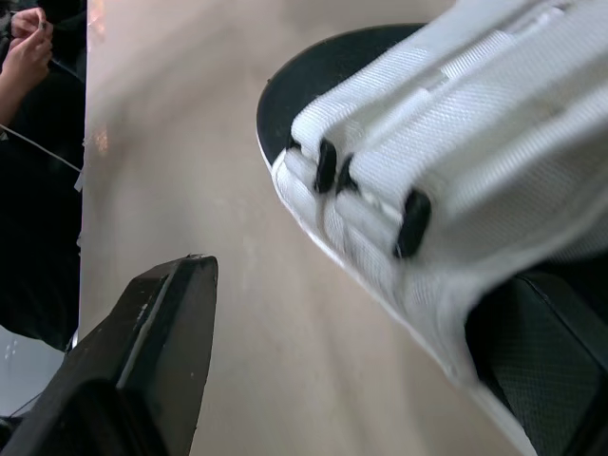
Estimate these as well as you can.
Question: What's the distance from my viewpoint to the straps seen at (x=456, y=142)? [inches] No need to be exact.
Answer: 3 inches

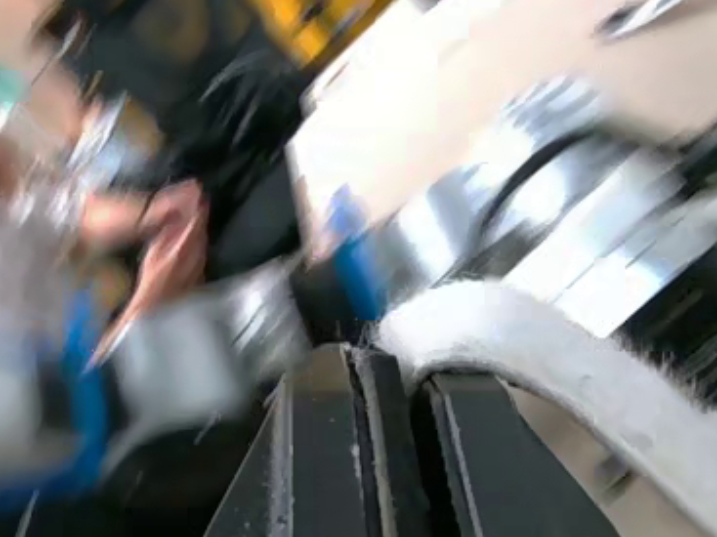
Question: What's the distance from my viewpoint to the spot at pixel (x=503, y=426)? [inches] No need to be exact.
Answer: 3 inches

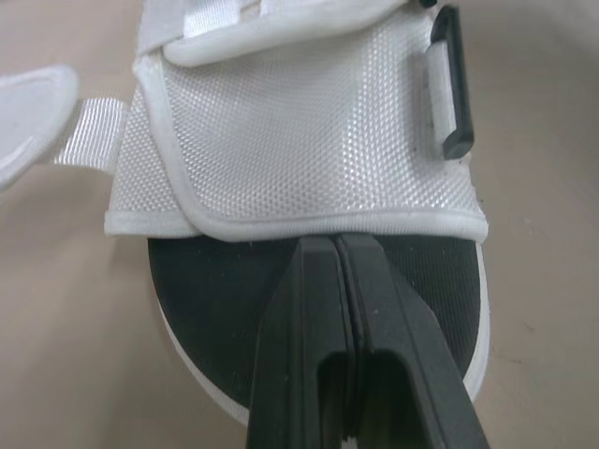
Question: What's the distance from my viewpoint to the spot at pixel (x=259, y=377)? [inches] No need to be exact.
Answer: 2 inches

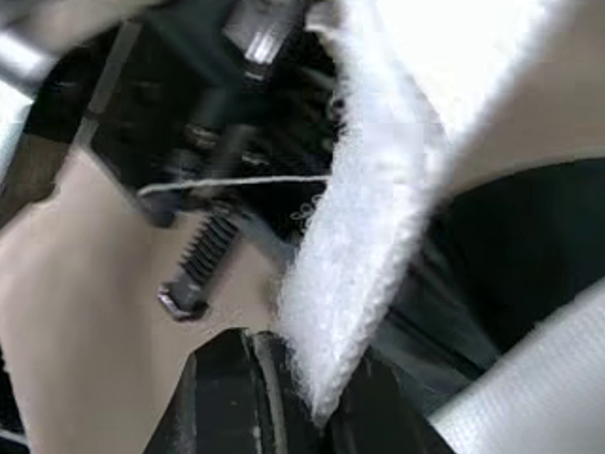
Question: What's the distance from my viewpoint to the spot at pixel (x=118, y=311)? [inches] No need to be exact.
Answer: 10 inches

